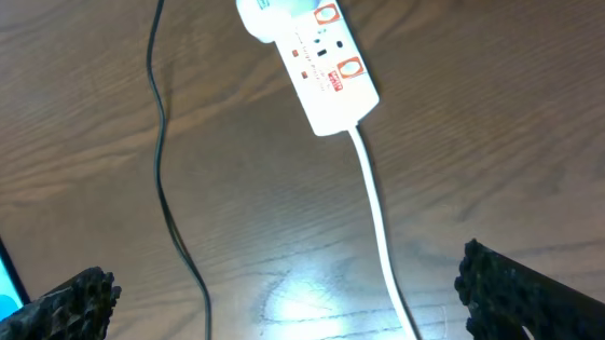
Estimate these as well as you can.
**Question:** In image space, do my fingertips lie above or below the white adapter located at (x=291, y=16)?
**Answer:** below

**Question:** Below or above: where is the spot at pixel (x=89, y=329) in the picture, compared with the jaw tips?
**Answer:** below

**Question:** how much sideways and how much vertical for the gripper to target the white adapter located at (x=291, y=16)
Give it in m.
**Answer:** right 0.02 m, up 0.06 m

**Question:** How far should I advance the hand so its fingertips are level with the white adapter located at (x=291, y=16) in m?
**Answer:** approx. 0.24 m

